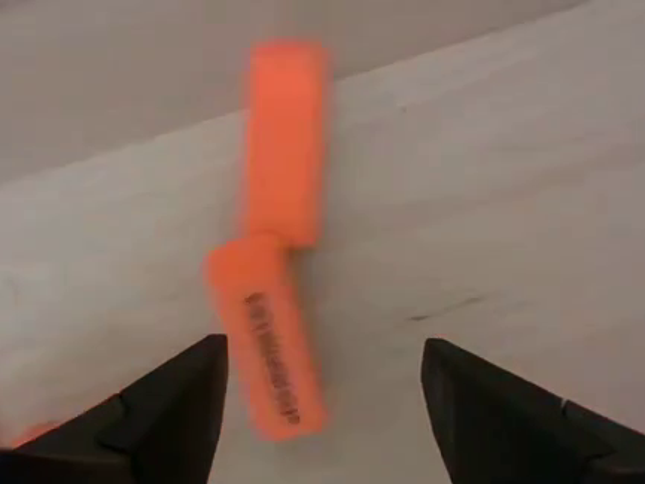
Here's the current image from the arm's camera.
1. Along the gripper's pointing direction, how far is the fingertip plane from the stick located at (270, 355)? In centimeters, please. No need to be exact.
The approach-axis offset between the TCP and the stick located at (270, 355) is 2 centimeters.
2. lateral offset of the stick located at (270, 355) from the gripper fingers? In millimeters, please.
The arm's lateral step to align the jaws with the stick located at (270, 355) is 12 millimeters left.
